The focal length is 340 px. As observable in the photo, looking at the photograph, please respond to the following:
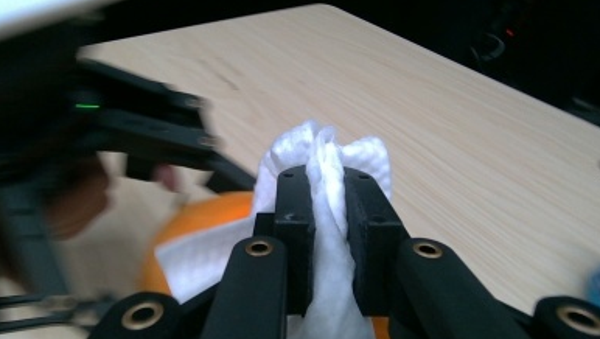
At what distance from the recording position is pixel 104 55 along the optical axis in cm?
43.8

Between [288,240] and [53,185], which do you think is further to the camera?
[53,185]

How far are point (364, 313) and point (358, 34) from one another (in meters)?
0.569

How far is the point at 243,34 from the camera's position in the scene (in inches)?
20.84

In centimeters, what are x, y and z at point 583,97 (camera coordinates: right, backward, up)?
(125.2, -152.5, 31.9)

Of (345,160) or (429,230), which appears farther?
(429,230)

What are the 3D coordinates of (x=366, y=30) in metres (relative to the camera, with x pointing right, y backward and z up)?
(0.116, -0.597, 0.245)

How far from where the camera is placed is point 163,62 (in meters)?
0.438

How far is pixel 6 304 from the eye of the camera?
97mm

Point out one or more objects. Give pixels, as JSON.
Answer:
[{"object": "orange toy", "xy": [193, 215]}]

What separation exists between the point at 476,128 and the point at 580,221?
0.139 m

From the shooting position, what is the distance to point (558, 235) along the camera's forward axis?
0.288 metres

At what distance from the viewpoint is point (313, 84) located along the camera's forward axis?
43.4cm

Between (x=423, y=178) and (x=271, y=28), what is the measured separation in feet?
1.244

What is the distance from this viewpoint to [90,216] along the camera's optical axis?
16.6cm

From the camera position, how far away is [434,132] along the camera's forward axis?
38.1 cm

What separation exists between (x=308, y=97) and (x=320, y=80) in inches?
1.99

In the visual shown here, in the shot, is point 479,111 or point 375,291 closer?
point 375,291
